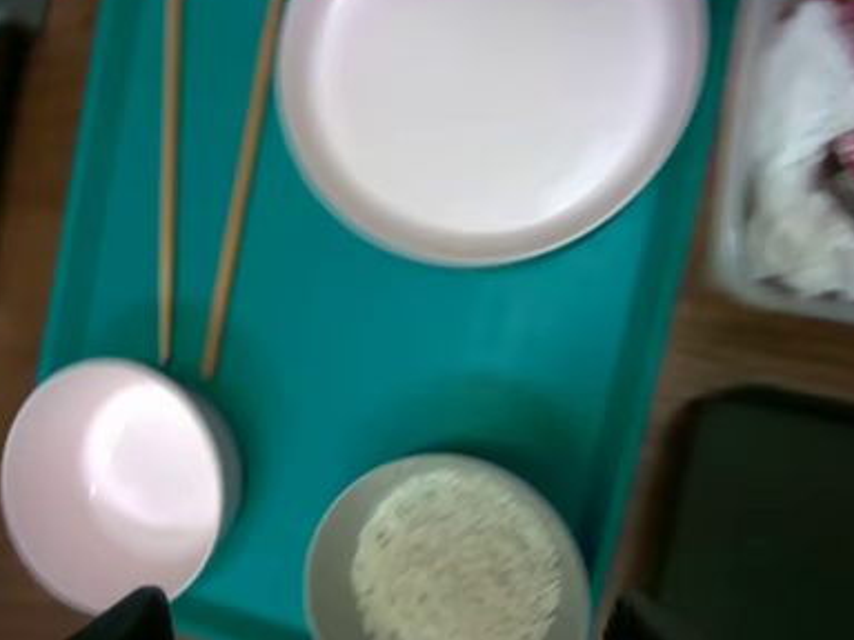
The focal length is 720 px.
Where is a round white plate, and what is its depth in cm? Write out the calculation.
Pixel: (488, 85)
Opposite edges: (283, 116), (688, 116)
Apparent span = 688 - 283 = 405 px
Real span ≈ 17.7 cm
Depth = focal length · real span / apparent span = 720 · 17.7 / 405 = 31.5 cm
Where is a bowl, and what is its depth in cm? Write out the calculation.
Pixel: (121, 478)
Opposite edges: (11, 430), (214, 546)
Apparent span = √((214 - 11)² + (546 - 430)²) = 234 px
Real span ≈ 11.3 cm
Depth = focal length · real span / apparent span = 720 · 11.3 / 234 = 34.8 cm
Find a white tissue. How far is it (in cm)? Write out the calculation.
Pixel: (808, 245)
Opposite edges: (790, 19), (824, 294)
Apparent span = √((824 - 790)² + (294 - 19)²) = 277 px
Real span ≈ 10.7 cm
Depth = focal length · real span / apparent span = 720 · 10.7 / 277 = 27.8 cm
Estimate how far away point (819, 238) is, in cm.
27.6
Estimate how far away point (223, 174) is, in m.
0.366
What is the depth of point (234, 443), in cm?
35.6
